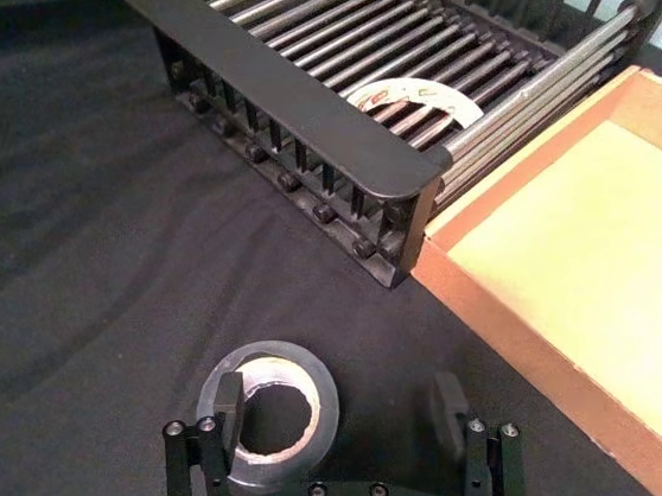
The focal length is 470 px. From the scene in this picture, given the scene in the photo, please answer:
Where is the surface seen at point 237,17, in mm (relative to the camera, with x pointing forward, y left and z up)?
(319, 64, 160)

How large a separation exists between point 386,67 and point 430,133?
72mm

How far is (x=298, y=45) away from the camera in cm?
35.4

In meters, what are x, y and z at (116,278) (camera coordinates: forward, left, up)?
(0.255, 0.118, -0.017)

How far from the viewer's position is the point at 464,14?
0.375 m

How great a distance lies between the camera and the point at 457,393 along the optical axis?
0.169 meters

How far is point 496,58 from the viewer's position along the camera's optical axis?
0.345 metres

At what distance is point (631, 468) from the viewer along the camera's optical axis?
0.650ft

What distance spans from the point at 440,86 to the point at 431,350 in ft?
0.575

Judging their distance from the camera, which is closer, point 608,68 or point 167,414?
point 167,414

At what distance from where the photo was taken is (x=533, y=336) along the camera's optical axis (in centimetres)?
20.2

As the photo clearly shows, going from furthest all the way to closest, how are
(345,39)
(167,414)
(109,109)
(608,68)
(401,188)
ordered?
(345,39), (109,109), (608,68), (167,414), (401,188)

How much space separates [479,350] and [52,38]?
408 mm

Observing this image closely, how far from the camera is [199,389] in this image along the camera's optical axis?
221 millimetres

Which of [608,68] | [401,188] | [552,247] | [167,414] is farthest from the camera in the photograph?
[608,68]

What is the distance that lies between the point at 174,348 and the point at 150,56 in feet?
0.828

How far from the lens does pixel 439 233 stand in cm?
23.0

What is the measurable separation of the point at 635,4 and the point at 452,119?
0.377 feet

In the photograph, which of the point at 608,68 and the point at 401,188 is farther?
the point at 608,68

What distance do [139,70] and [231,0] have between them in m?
0.101

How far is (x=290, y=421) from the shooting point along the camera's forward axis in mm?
213

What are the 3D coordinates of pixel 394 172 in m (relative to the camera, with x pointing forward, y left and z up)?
(0.180, -0.024, 0.029)

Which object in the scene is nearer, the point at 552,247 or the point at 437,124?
the point at 552,247
